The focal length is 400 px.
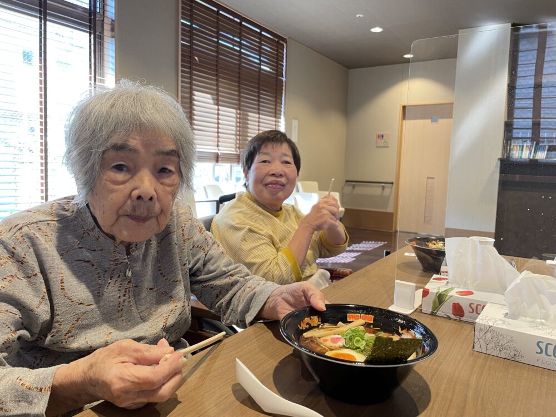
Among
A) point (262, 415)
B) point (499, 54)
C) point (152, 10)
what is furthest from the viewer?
point (152, 10)

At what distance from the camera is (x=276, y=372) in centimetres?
76

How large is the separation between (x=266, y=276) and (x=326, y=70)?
5919 mm

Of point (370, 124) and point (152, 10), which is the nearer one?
point (152, 10)

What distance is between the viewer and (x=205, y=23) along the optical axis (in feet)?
14.3

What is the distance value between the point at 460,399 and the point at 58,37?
11.9ft

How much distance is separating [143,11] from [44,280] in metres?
3.53

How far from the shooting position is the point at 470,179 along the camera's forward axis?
3.83 feet

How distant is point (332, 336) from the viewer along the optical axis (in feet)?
2.62

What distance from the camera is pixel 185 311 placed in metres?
1.05

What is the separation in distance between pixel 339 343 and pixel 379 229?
267 inches

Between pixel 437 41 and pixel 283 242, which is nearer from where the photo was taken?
pixel 437 41

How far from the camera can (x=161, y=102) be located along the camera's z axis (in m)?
0.90

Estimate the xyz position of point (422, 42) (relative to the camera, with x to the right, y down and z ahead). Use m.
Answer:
(0.45, -0.52, 1.23)

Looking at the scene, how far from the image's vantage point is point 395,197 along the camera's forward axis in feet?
22.9

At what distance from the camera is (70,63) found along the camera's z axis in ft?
10.6

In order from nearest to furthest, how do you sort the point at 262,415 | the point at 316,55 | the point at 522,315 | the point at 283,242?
the point at 262,415 → the point at 522,315 → the point at 283,242 → the point at 316,55

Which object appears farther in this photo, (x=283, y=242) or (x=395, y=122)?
(x=395, y=122)

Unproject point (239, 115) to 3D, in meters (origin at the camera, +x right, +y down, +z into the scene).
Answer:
(-0.49, -1.19, 5.04)

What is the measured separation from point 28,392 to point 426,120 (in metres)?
1.20

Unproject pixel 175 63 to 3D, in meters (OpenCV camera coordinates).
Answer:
(-1.04, -1.48, 4.04)

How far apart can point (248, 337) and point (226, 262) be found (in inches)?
11.4

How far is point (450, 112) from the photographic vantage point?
120cm
